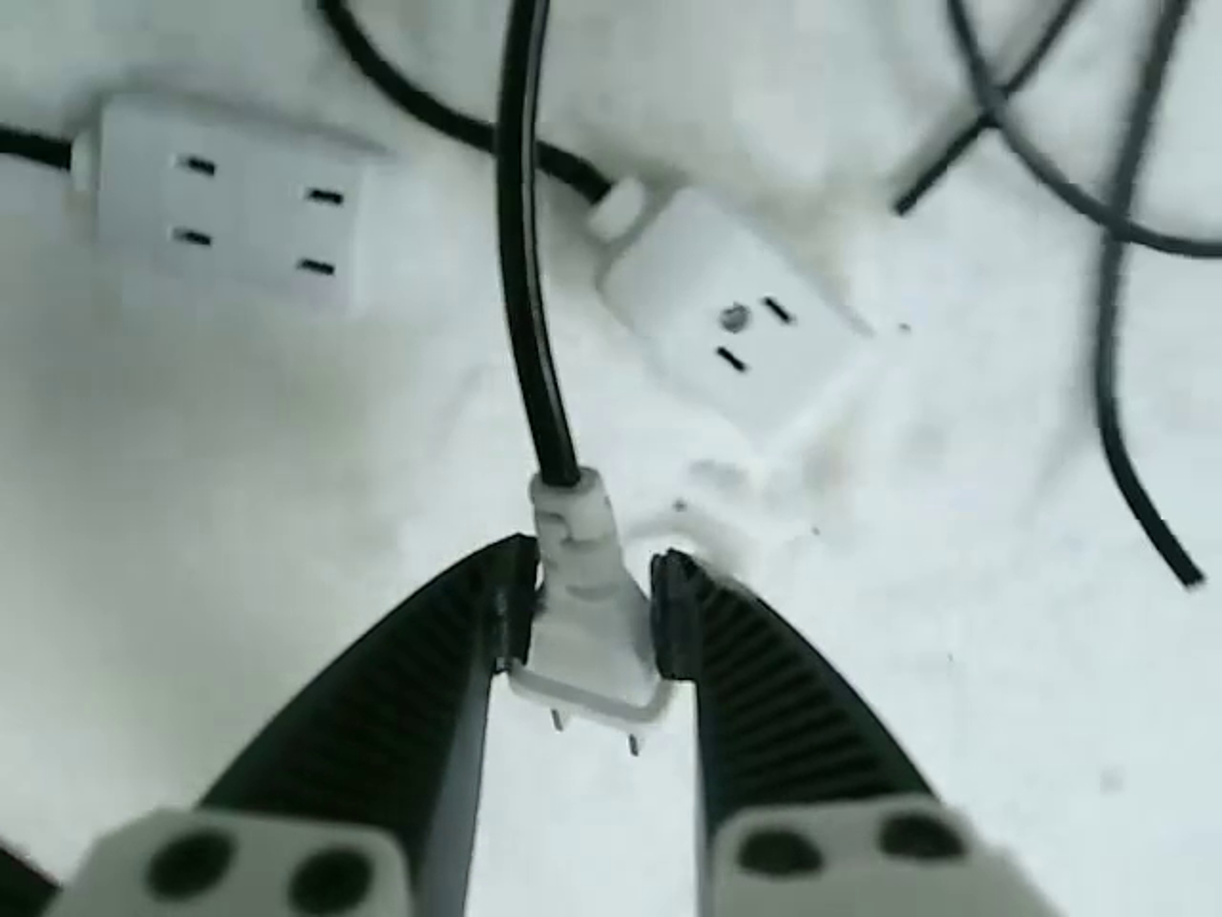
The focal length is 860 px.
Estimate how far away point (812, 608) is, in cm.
19.6
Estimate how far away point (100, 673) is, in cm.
19.9
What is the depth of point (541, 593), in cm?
12.5
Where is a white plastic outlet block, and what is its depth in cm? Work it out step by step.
Location: (214, 191)
Edge pixels: (97, 167), (366, 229)
Span in the image = sqrt((366 - 97)^2 + (229 - 167)^2) = 276 px
Real span: about 4.4 cm
Depth = focal length * real span / span in the image = 860 * 4.4 / 276 = 13.7 cm
